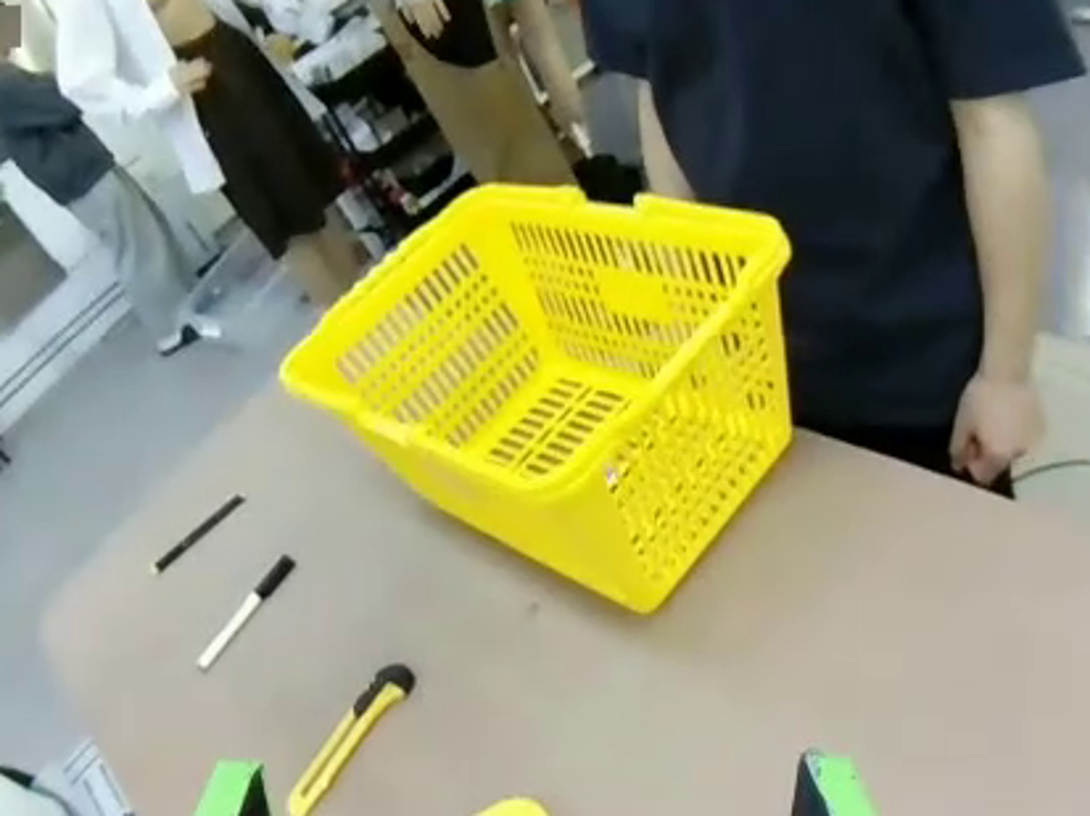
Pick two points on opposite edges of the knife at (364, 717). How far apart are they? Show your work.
Physical size ≈ 14.5 cm
Edge pixels: (289, 809), (407, 666)
Size in the image = √((407 − 289)² + (809 − 666)²) = 185 px
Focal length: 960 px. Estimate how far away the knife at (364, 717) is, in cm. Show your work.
Depth = focal length × physical size ÷ size in the image = 960 × 14.5 ÷ 185 = 75.2 cm
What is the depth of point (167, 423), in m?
3.25
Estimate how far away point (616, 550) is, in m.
0.62
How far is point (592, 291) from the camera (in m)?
0.80
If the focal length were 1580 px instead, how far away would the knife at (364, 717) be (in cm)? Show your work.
Depth = focal length × physical size ÷ size in the image = 1580 × 14.5 ÷ 185 = 123.8 cm
